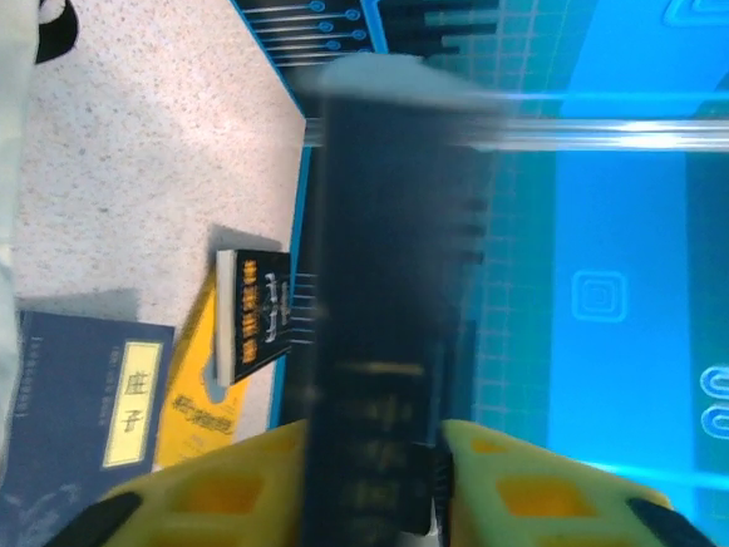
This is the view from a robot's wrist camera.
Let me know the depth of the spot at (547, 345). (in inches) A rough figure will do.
29 inches, roughly.
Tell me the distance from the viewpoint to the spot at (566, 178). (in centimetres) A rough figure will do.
77 centimetres from the camera.
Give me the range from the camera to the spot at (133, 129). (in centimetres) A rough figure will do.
Approximately 40 centimetres.
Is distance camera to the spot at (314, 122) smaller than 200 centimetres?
yes
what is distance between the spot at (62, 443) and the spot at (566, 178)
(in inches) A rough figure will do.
That's roughly 29 inches.
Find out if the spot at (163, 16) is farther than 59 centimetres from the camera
no
